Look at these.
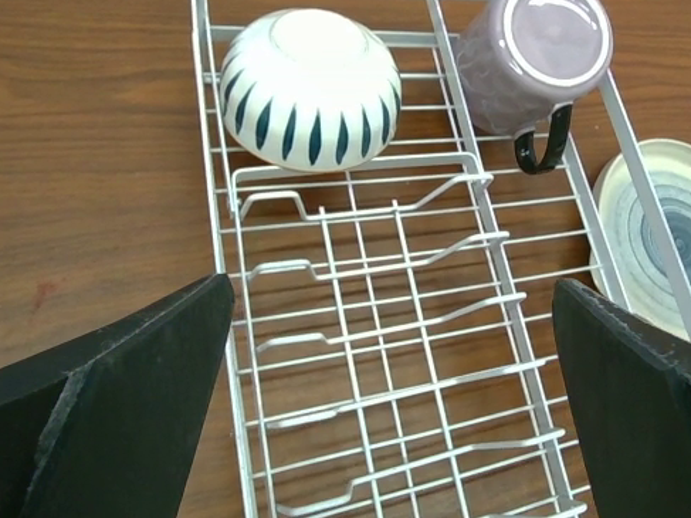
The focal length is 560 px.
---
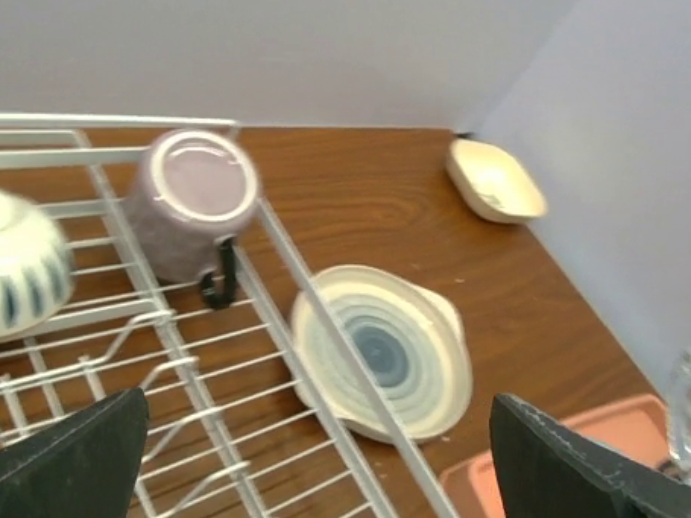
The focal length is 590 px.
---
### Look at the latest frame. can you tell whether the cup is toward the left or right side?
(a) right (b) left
(b)

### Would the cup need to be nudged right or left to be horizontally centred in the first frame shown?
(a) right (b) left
(b)

